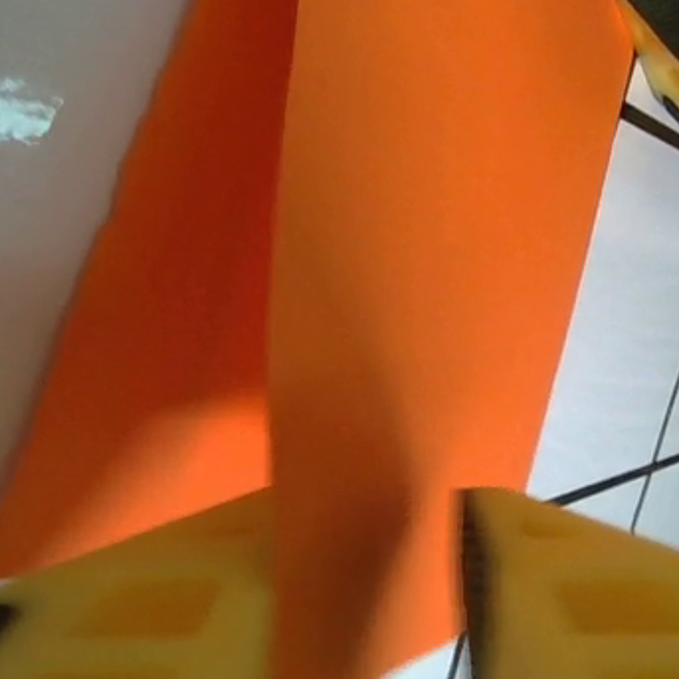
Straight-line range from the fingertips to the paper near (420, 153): 2.2 inches.
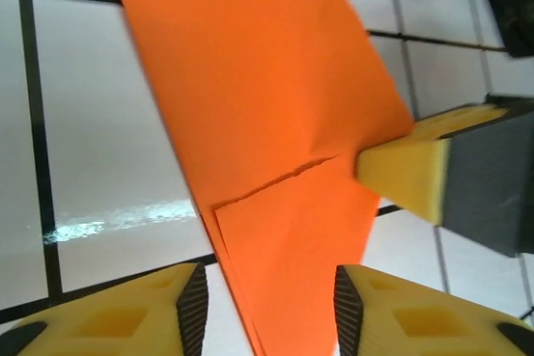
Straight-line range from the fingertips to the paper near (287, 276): 2.9 inches.
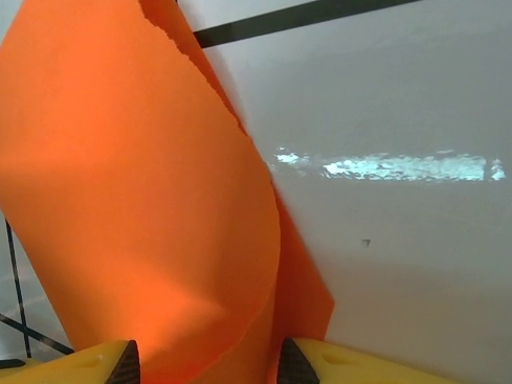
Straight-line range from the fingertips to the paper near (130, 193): 1.9 inches.
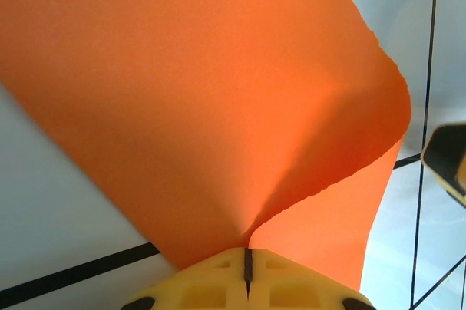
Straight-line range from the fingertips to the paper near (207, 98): 2.0 inches.
